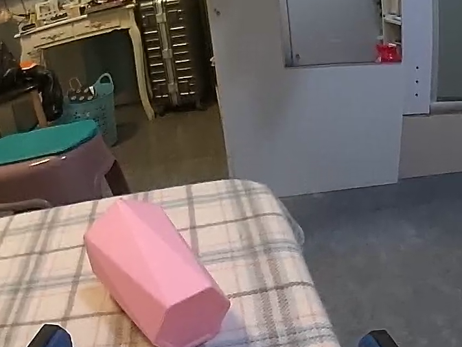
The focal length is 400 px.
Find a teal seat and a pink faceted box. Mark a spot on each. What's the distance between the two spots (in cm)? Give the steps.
Teal seat: pixel (48, 141), depth: about 78.8 cm
Pink faceted box: pixel (138, 255), depth: about 23.7 cm
Difference across the image: about 36.4 cm
Depth difference = 78.8 - 23.7 = 55.1 cm
Straight-line distance = sqrt(difference across the image^2 + depth difference^2) = sqrt(36.4^2 + 55.1^2) = 66.0 cm
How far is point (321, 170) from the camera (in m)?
1.331
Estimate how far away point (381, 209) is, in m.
1.247
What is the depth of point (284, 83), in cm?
115.6
